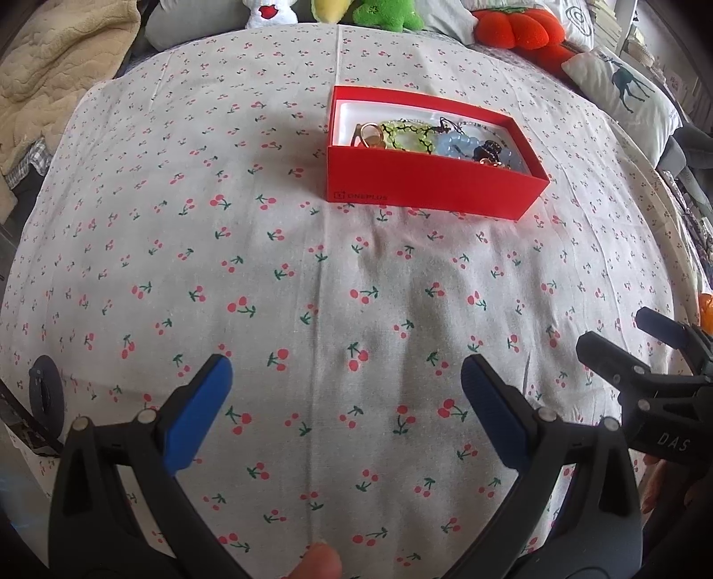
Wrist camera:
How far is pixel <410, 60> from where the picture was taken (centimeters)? Approximately 30 cm.
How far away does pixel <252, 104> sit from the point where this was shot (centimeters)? Approximately 25 cm.
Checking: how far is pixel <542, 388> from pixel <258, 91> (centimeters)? Approximately 41 cm.
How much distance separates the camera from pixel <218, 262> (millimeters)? Approximately 171 mm.
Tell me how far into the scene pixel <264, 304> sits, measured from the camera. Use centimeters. Approximately 16 cm.
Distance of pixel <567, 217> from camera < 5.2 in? No.
